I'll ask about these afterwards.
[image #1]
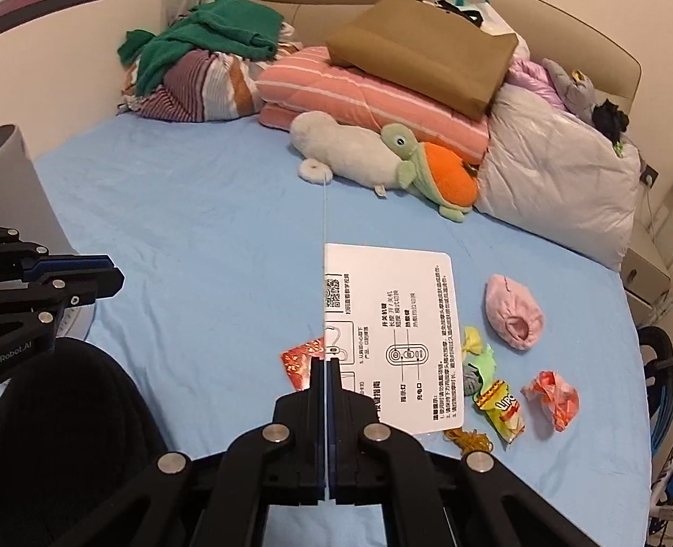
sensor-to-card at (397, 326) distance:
14 cm
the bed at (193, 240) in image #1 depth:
52 cm
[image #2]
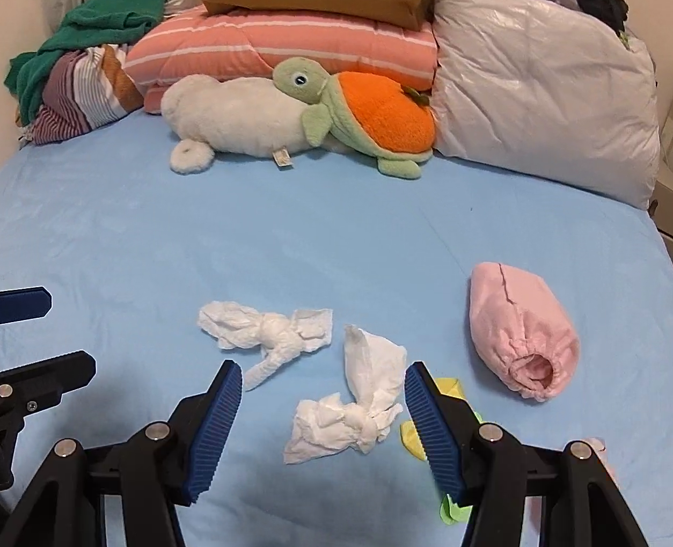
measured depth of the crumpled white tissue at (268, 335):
25 cm
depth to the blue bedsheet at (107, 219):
38 cm
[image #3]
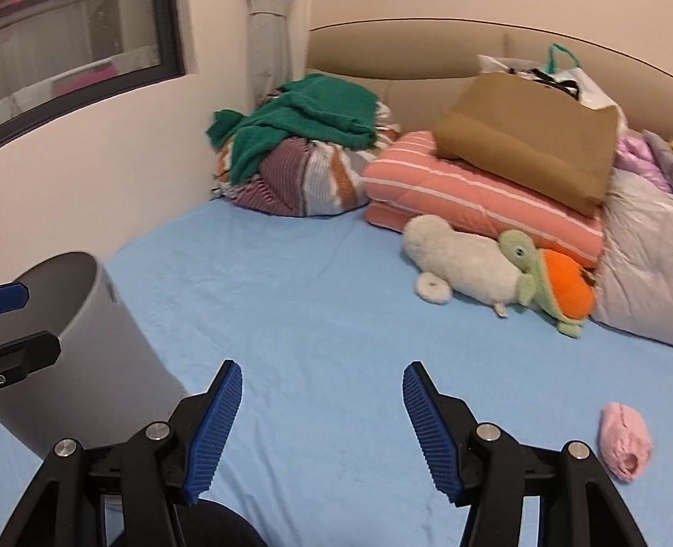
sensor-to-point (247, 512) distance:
32 cm
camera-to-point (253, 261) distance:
79 cm
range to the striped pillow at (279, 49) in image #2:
43 cm
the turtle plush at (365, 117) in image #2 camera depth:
39 cm
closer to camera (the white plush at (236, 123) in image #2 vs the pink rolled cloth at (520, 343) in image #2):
the pink rolled cloth
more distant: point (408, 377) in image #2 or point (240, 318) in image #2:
point (240, 318) in image #2
